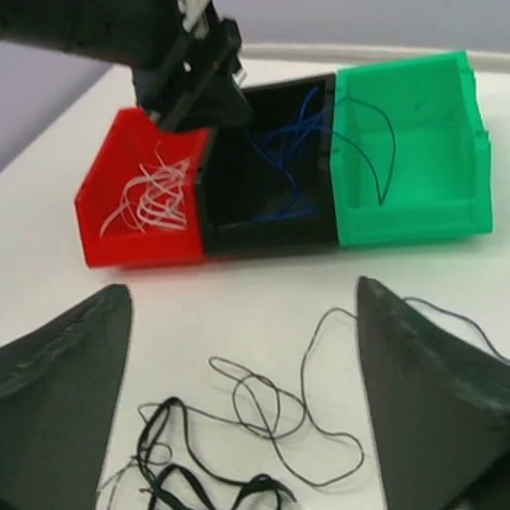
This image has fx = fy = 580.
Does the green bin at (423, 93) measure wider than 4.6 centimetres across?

Yep

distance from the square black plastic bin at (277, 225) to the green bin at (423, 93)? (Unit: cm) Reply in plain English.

That's roughly 20.2 centimetres.

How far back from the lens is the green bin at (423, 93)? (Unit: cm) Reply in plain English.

Roughly 55.2 centimetres from the viewpoint.

